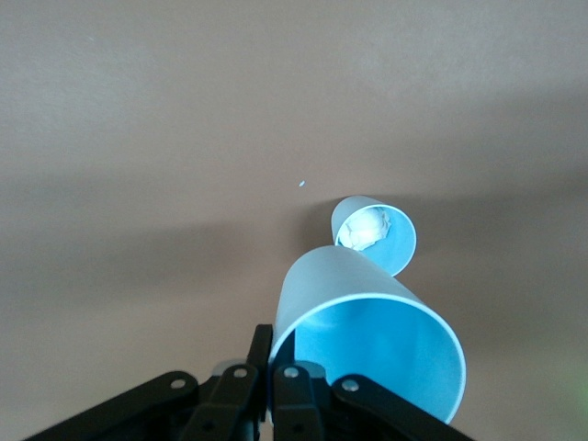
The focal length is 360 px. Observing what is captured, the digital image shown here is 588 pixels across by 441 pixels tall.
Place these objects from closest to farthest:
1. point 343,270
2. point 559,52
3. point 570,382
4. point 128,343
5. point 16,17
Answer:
point 343,270, point 16,17, point 559,52, point 128,343, point 570,382

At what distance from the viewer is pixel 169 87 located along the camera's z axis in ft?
1.150

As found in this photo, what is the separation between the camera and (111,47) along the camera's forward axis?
0.336m

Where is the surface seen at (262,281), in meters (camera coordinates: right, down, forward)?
(-0.041, 0.068, 0.422)

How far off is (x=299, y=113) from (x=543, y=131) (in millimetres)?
273

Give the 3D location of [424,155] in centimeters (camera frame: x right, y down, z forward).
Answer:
(14.1, -7.6, 39.0)

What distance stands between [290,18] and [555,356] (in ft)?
1.804

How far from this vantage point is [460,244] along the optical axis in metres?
0.427

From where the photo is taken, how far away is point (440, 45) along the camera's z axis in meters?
0.357

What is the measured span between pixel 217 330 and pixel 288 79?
30.1 centimetres

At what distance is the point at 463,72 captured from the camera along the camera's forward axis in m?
0.367

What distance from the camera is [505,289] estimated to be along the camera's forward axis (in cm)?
45.1

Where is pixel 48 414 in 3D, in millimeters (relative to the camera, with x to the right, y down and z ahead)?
(-322, 246, 458)

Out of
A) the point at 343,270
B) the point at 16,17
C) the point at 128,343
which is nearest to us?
the point at 343,270

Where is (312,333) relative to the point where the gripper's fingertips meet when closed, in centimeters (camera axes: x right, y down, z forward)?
(2.0, 0.3, 4.7)

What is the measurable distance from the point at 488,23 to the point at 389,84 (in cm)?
11.4

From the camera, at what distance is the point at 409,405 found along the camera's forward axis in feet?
0.332

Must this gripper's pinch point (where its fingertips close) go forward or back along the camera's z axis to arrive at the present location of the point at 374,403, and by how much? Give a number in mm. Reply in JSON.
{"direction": "back", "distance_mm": 63}

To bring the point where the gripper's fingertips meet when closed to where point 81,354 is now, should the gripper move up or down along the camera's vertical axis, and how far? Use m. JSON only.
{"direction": "down", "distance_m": 0.097}

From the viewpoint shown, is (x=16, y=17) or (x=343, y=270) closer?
(x=343, y=270)

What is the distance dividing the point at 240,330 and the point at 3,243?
0.279 meters

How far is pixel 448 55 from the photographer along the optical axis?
0.360m

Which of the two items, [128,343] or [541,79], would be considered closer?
[541,79]

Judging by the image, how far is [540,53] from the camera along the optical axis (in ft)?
1.203

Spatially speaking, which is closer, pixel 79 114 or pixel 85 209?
pixel 79 114

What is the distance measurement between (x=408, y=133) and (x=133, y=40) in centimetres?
28.9

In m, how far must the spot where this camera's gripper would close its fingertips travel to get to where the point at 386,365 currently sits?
0.058
